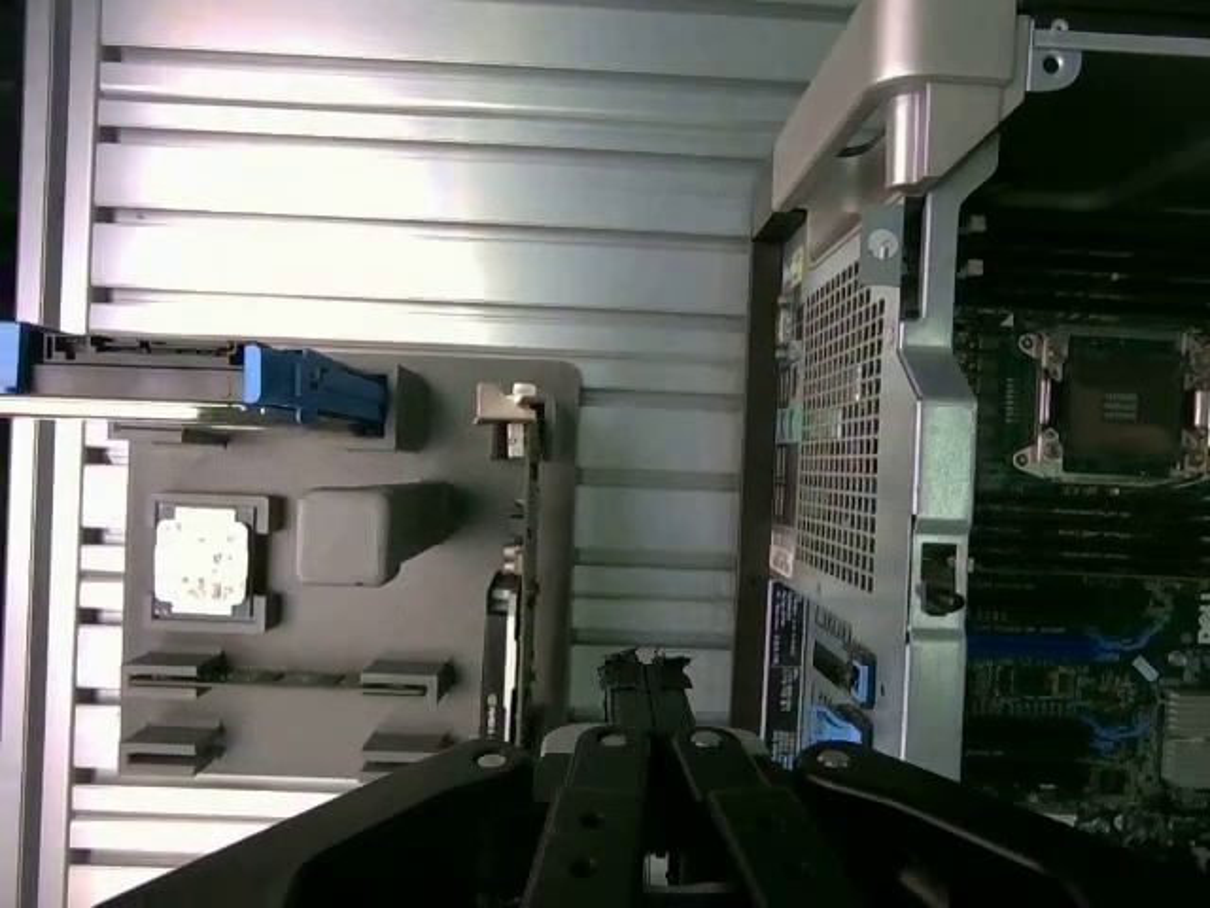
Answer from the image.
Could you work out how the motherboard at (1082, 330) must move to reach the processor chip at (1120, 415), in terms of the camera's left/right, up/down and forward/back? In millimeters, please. right by 18, then down by 41, then back by 0
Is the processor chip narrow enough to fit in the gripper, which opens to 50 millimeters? Nope
